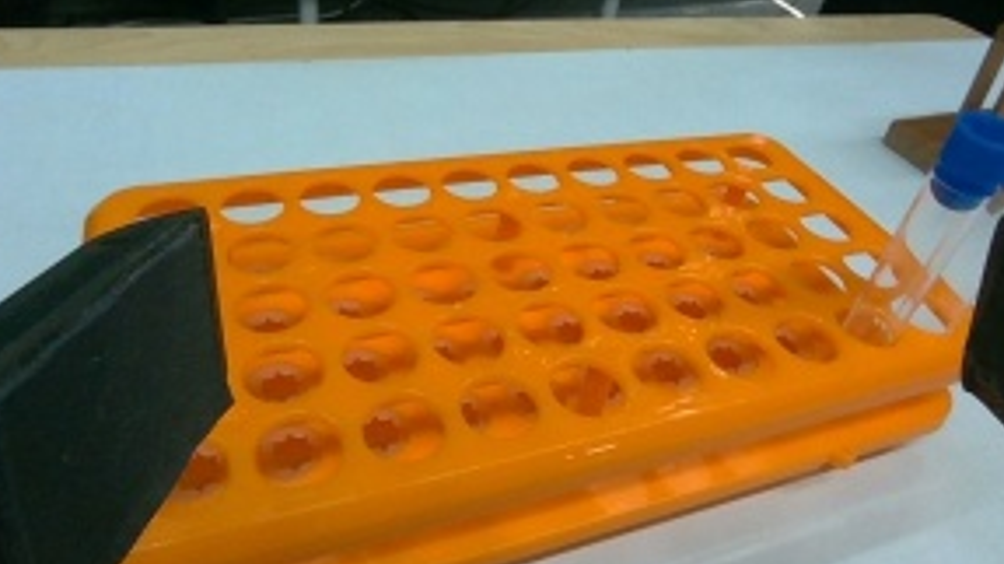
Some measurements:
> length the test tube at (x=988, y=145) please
0.070 m
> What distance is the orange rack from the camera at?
0.188 m
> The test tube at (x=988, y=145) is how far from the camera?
0.170 m
